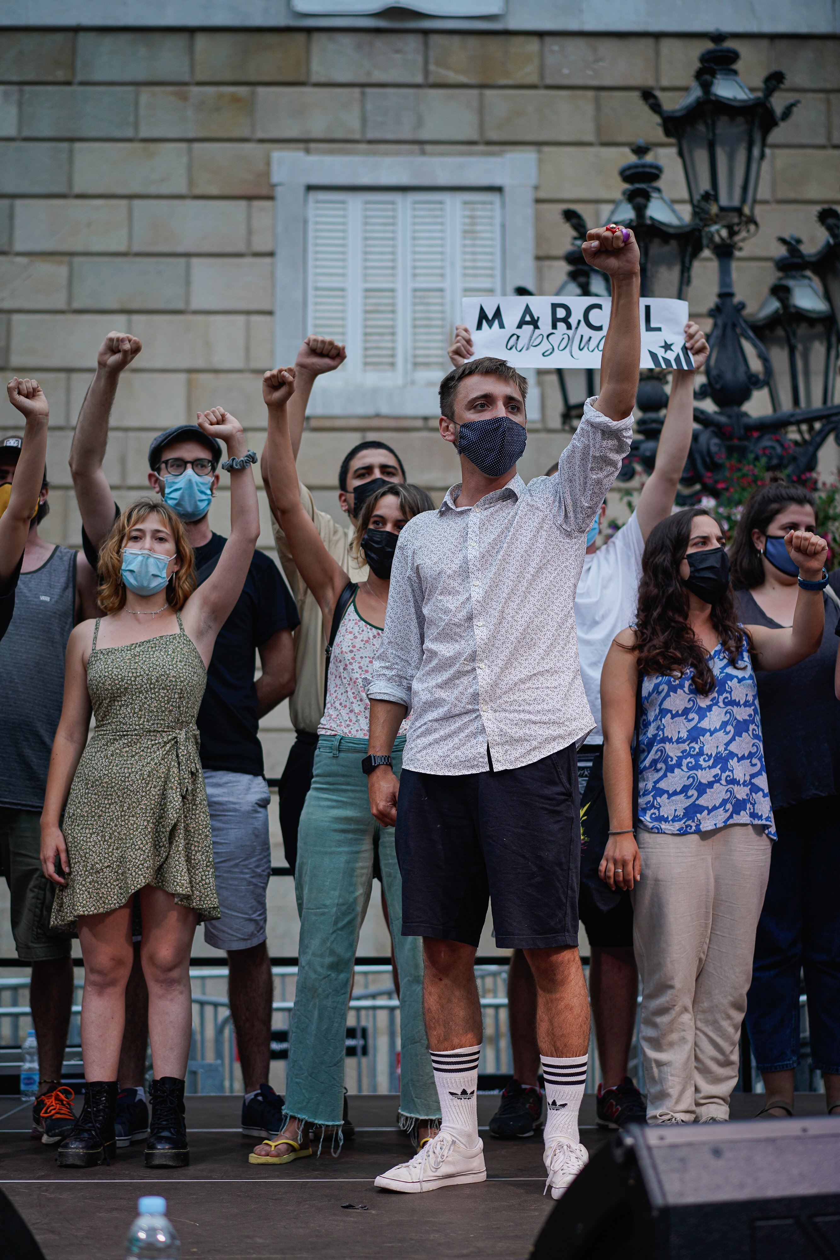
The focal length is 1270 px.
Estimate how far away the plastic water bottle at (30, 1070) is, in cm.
461.7
